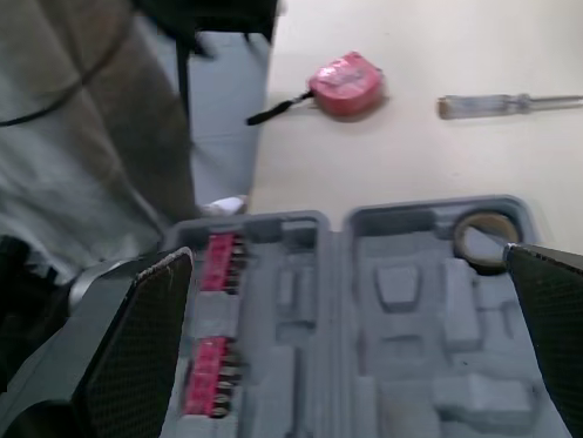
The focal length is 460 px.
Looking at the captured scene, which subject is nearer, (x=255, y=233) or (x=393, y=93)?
(x=255, y=233)

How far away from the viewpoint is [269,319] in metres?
0.298

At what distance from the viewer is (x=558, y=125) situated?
0.347 m

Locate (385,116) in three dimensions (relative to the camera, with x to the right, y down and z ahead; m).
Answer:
(0.081, -0.088, 0.395)

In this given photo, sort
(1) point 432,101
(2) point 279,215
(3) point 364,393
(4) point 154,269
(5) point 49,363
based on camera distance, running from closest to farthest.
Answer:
(5) point 49,363, (4) point 154,269, (3) point 364,393, (2) point 279,215, (1) point 432,101

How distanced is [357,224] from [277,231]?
0.057m

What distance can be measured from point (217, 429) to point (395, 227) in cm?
16.9

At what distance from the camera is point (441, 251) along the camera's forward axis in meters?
0.299

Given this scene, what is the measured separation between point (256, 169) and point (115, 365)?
1.104 ft

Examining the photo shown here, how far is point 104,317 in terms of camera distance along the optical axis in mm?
68

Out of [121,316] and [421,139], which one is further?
[421,139]

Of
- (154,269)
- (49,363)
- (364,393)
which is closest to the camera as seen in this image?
(49,363)

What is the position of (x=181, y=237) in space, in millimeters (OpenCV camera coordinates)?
(-82, 14, 348)

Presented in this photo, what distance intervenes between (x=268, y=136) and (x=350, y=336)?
8.37 inches

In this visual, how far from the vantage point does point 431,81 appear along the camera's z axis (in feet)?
1.335

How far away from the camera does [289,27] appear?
51.2 cm

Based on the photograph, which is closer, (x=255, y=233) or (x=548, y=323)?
(x=548, y=323)

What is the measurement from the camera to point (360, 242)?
0.317 metres

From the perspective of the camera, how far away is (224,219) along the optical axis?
33.7 centimetres

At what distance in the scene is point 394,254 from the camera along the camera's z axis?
1.007ft

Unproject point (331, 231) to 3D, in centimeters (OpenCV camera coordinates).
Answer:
(2.7, 0.8, 31.4)

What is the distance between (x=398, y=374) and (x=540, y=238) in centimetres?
13.2

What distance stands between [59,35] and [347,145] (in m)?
0.252
